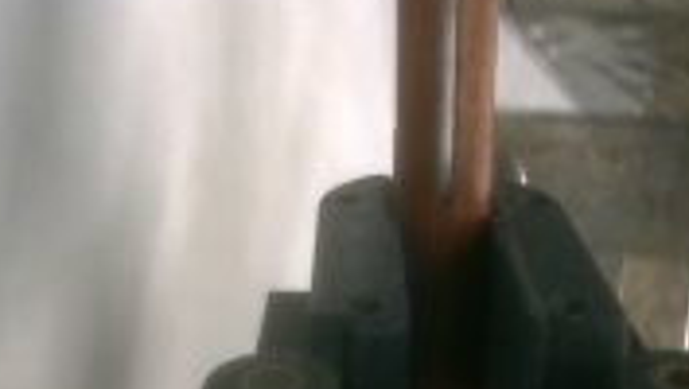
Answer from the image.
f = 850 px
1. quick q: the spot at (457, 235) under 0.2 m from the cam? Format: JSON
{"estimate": true}
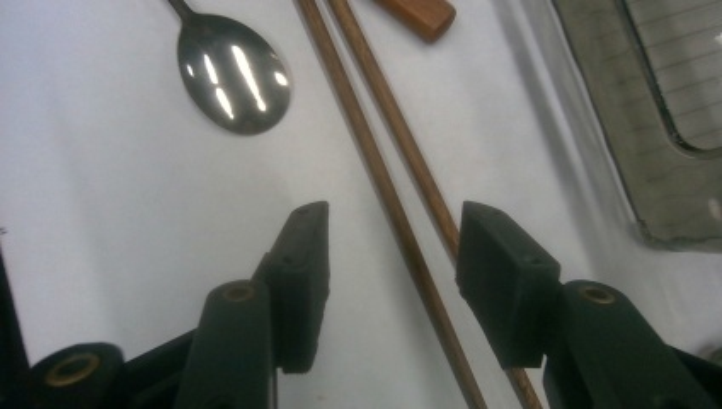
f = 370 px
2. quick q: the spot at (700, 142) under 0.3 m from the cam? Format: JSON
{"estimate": true}
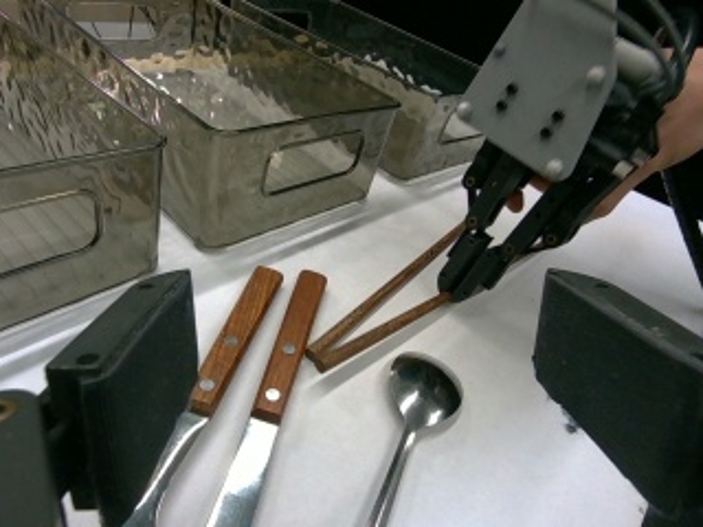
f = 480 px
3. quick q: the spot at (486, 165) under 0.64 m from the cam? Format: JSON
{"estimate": true}
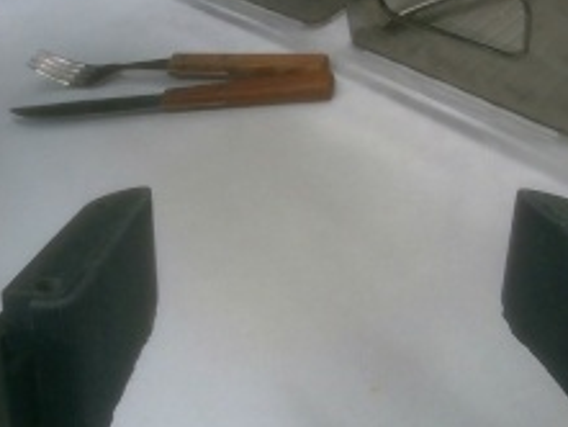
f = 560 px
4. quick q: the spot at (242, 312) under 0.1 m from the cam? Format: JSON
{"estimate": false}
